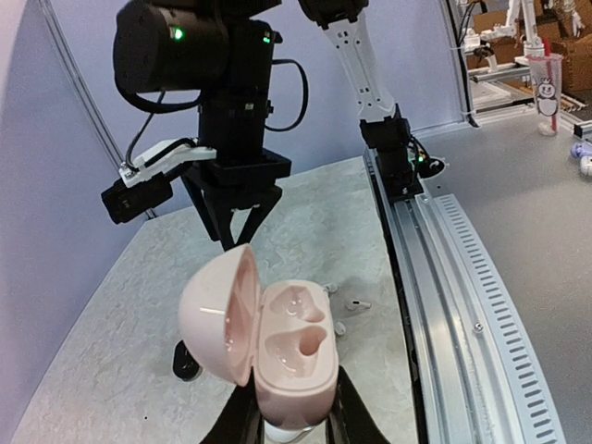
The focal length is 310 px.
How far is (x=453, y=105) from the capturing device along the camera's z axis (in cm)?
71.8

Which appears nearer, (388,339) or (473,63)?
(388,339)

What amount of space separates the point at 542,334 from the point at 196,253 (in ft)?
2.06

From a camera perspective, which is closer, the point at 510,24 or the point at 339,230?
the point at 339,230

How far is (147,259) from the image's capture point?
0.72 m

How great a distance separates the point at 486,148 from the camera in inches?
23.24

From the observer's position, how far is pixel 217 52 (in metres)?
0.19

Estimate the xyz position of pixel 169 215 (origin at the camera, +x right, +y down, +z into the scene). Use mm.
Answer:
(-376, -6, 907)

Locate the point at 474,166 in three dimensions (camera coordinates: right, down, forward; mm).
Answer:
(362, -100, 552)

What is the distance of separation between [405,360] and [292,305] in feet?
0.91

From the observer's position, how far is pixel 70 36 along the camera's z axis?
2.254 feet

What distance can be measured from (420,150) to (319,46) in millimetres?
349

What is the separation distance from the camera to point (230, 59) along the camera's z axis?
0.21m

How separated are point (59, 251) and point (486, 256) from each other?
879mm

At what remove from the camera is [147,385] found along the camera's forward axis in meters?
0.39

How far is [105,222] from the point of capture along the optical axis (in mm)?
809

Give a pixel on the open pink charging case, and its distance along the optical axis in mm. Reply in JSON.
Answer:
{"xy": [294, 356], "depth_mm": 75}

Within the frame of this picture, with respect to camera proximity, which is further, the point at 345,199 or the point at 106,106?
the point at 106,106
